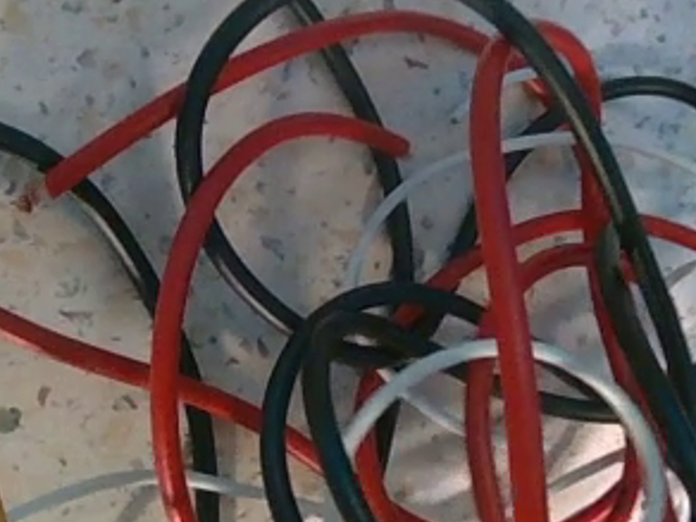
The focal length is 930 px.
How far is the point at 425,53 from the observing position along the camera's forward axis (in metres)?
0.145

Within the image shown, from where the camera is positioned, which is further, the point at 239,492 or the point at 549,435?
the point at 549,435

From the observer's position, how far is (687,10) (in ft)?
0.546

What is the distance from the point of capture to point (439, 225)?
0.146 meters

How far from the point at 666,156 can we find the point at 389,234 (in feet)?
0.188

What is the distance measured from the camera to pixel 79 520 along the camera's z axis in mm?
125

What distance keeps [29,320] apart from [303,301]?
38 mm

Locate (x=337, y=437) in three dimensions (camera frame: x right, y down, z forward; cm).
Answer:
(-0.1, 1.9, 10.3)

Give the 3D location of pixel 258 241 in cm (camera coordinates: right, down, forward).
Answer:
(-1.3, -0.3, 13.4)

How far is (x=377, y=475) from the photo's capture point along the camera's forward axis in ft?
0.425

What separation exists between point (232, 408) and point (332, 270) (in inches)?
1.00

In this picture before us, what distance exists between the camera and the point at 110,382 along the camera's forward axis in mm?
126

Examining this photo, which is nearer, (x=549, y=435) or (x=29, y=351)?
(x=29, y=351)

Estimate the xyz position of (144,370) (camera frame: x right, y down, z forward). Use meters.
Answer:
(-0.027, 0.014, 0.124)

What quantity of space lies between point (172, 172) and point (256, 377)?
3.1 cm

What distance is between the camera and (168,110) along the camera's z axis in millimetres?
124

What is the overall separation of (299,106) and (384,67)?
0.62 inches

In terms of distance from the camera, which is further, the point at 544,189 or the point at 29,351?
the point at 544,189

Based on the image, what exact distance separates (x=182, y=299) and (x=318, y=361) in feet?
0.062

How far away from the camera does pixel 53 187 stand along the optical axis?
118 millimetres

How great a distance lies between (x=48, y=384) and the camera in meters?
0.123
